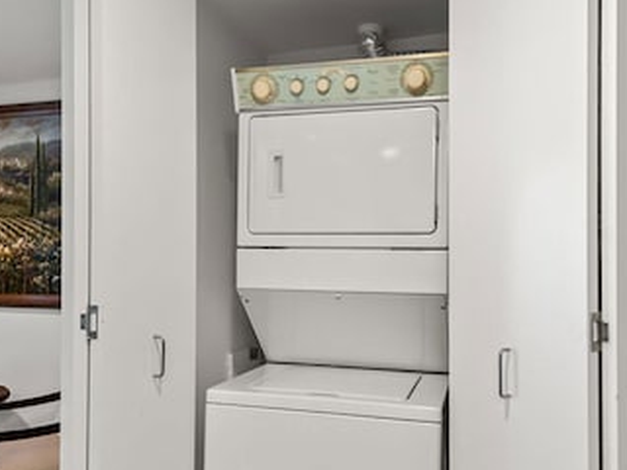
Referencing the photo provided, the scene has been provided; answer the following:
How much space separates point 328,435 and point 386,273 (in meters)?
0.53

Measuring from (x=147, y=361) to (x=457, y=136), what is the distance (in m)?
1.03

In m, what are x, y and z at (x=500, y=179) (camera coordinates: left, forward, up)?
(-0.46, 1.37, 0.13)

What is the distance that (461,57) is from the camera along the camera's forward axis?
57.9 inches

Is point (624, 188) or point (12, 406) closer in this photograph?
point (624, 188)

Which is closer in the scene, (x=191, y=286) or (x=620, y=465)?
(x=620, y=465)

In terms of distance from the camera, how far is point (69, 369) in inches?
69.8

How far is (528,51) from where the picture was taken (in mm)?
1314

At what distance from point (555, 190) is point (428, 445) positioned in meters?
0.76

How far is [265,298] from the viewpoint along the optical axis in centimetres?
201

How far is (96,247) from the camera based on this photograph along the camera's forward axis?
138cm

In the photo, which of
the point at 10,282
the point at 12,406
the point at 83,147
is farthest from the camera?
the point at 10,282

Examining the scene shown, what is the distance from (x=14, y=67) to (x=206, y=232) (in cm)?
172

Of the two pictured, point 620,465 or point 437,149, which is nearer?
point 620,465

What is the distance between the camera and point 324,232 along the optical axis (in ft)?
5.99

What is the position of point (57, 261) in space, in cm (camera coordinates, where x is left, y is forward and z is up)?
(140, 309, -16)

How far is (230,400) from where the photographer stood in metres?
1.69

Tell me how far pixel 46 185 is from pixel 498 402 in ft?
8.99

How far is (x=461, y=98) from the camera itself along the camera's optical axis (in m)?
1.46

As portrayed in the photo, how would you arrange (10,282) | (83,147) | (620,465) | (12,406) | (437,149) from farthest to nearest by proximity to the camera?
1. (10,282)
2. (12,406)
3. (437,149)
4. (83,147)
5. (620,465)

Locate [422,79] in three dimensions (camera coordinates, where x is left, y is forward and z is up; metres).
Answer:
(-0.33, 1.71, 0.47)

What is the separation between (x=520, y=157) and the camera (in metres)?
1.32

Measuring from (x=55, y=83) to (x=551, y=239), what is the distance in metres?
2.87
